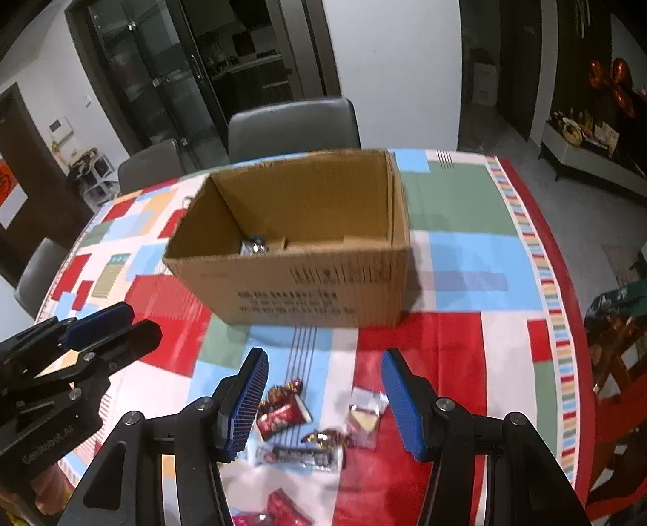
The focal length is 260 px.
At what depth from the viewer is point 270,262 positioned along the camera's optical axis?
20.6 cm

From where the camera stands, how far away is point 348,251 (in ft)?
0.617

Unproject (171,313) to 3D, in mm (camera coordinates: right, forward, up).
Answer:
(-253, 377, -80)

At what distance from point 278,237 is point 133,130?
6.261 ft

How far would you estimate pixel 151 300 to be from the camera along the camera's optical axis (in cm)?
40.6

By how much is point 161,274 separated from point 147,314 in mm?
88

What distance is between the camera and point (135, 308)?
402 millimetres

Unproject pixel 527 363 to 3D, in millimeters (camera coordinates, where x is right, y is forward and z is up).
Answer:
(250, 231, -116)

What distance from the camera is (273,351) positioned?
12.22 inches

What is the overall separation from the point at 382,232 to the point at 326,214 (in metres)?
0.084

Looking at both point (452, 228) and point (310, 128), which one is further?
point (310, 128)

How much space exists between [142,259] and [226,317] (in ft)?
1.107

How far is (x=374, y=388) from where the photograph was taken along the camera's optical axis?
0.260 metres

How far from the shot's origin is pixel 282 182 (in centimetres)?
31.6

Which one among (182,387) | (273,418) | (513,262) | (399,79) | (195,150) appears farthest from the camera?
(195,150)

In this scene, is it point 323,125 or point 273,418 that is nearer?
point 273,418

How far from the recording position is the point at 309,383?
27.8cm
